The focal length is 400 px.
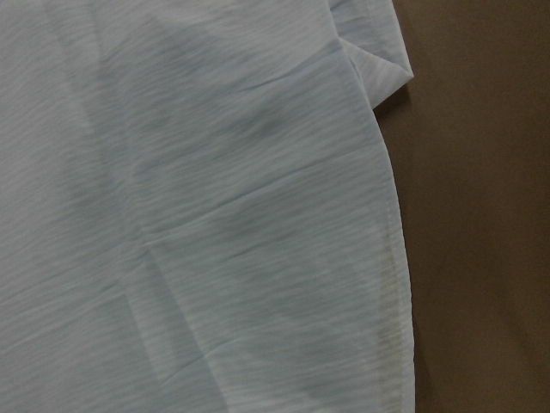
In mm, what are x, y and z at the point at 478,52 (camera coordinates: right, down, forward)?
(112, -85, 220)

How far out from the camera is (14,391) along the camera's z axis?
0.267 metres

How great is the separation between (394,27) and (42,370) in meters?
0.310

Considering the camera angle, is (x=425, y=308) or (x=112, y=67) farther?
(x=112, y=67)

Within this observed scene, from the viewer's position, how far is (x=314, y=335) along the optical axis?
0.228 meters

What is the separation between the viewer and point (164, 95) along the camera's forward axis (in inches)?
10.07

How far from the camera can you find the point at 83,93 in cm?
27.1

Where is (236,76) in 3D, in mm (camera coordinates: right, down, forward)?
(-24, -79, 245)

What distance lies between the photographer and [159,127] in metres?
0.257

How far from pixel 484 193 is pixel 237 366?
0.170m

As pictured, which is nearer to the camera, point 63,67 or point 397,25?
point 397,25

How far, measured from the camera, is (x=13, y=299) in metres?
0.274

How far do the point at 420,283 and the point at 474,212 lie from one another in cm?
4.8

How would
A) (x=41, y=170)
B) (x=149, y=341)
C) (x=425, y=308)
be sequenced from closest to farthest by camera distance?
(x=425, y=308)
(x=149, y=341)
(x=41, y=170)

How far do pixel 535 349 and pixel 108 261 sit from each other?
251 millimetres

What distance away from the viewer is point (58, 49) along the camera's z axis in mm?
280

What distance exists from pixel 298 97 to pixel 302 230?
0.258 feet

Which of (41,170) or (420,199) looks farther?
(41,170)

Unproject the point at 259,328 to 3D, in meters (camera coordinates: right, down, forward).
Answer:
(-0.010, 0.073, 0.235)

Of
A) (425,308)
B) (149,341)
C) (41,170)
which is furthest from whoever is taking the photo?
(41,170)

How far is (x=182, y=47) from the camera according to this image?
0.833 feet

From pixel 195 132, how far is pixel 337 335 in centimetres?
15.0

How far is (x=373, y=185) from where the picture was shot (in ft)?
0.737
